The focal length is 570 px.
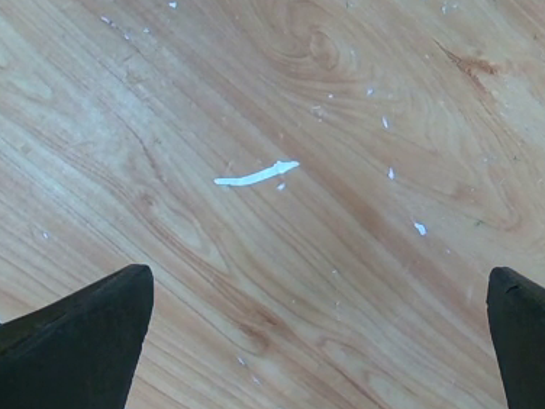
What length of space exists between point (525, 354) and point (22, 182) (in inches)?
7.64

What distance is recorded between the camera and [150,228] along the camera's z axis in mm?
233

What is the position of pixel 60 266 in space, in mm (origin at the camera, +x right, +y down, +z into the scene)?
(-83, 24, 233)

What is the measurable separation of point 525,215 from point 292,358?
11.8 centimetres

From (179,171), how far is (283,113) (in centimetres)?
4.8

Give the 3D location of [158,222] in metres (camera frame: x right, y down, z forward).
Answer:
(-0.045, 0.007, 0.232)

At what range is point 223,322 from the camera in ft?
0.78

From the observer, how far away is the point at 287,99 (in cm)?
22.9

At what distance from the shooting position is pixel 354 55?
227 mm

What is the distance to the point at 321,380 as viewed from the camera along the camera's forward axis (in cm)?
23.9

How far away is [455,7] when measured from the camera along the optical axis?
0.741ft

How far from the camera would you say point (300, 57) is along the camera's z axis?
22.7cm

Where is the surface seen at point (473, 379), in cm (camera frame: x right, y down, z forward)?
(8.9, 7.7, 23.9)

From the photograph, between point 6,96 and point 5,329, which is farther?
point 6,96

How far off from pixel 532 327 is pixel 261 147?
0.465 feet

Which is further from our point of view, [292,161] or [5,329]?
[292,161]

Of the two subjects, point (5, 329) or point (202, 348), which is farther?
point (202, 348)

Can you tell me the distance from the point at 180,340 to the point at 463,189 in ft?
0.44

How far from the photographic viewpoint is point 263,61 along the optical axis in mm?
227

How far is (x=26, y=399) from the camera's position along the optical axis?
0.316ft

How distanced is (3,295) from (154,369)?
6.5 cm
